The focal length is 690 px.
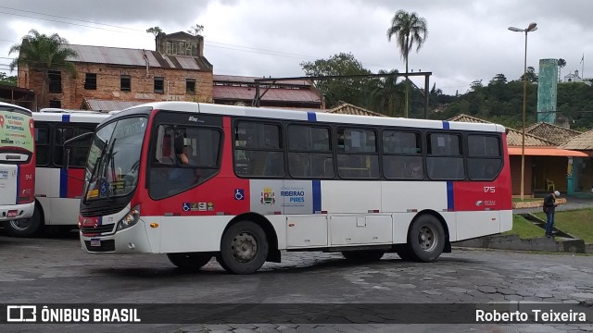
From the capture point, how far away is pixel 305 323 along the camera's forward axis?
8.38 metres

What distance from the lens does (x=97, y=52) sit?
190 ft

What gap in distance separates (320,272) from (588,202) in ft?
109

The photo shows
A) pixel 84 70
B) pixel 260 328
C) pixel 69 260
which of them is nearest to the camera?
pixel 260 328

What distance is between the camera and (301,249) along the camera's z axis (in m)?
13.2

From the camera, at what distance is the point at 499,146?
16.8m

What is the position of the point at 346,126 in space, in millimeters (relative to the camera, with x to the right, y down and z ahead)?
(1011, -822, 14117)

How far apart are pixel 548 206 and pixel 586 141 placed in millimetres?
23589

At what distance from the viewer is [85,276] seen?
39.5 ft

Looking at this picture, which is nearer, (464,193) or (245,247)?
(245,247)

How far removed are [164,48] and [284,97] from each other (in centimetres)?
1170

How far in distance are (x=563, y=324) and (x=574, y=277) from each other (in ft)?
15.0

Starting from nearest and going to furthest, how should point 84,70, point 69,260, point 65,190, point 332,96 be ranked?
point 69,260 < point 65,190 < point 84,70 < point 332,96

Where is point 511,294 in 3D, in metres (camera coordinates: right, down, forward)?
(3.36, 2.00, 10.79)

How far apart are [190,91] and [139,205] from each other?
1903 inches

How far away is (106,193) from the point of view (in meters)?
11.8

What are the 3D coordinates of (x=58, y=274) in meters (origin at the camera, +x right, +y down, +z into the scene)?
(-4.17, 1.89, 12.14)

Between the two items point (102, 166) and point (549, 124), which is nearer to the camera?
point (102, 166)

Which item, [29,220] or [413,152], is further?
[29,220]

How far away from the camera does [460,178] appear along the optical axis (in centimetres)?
1595

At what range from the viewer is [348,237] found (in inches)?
548

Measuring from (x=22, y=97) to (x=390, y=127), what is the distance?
38.7m

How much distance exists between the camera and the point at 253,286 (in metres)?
11.1
